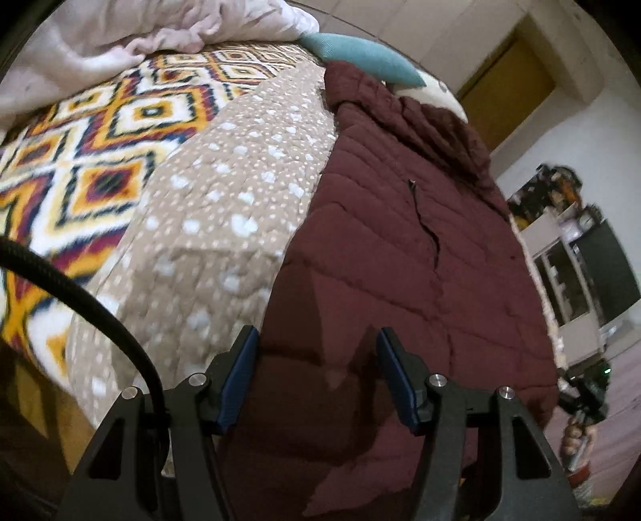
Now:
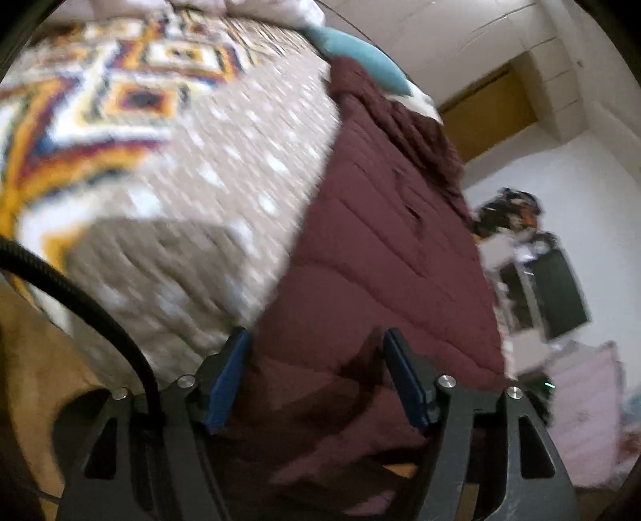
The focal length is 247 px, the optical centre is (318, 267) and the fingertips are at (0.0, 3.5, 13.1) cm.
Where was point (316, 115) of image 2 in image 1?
[304, 137]
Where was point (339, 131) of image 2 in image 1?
[333, 147]
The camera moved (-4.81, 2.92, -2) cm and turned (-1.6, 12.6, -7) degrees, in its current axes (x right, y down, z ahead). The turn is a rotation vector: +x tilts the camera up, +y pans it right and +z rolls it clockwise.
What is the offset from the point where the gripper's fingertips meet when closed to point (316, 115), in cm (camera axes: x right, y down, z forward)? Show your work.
Same point in image 1: (304, 137)
Lens distortion: large, but it mostly cancels out here
Without the rotation = (304, 137) rotated by (1.6, -12.6, 7) degrees = (265, 120)
Parallax in x = 265 - 316 = -51 px
Pixels from centre = 265 - 318 = -53 px
Depth = (focal length × move right - pixels from centre × move ahead) / parallax = (247 × (-4.81) - (-53) × (-2)) / (-51) = (-1188.07 - 106) / (-51) = -1294.07 / (-51) = 25.4 cm
Right of the camera ≈ -0.3 cm
Down from the camera ≈ -18.2 cm
Offset = (right, down, depth) - fingertips = (-0.3, -18.2, 25.4) - (0.0, 3.5, 13.1) = (-0.3, -21.7, 12.3) cm
Between the fingers? no
